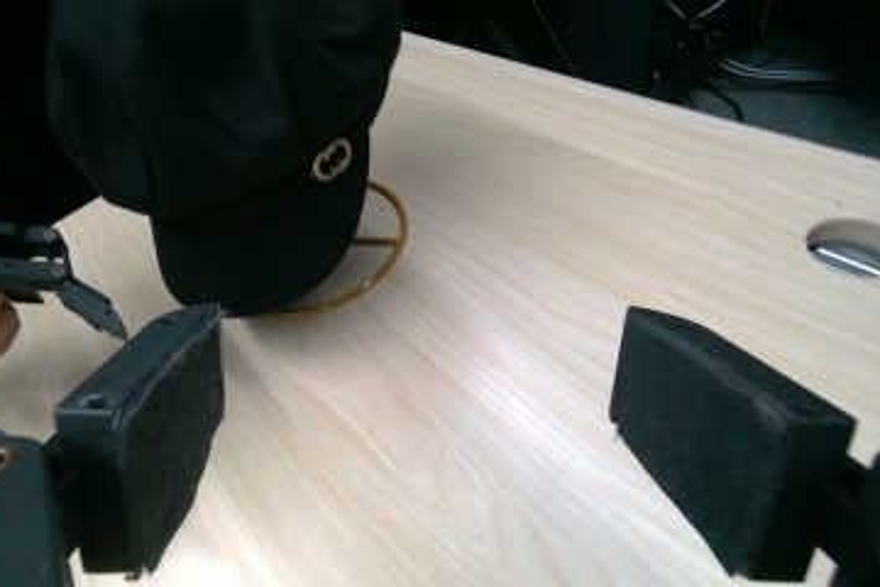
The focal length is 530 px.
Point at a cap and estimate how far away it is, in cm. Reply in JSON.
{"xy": [216, 94], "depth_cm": 23.9}
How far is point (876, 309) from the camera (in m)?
0.29
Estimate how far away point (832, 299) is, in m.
0.30
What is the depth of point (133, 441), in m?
0.07
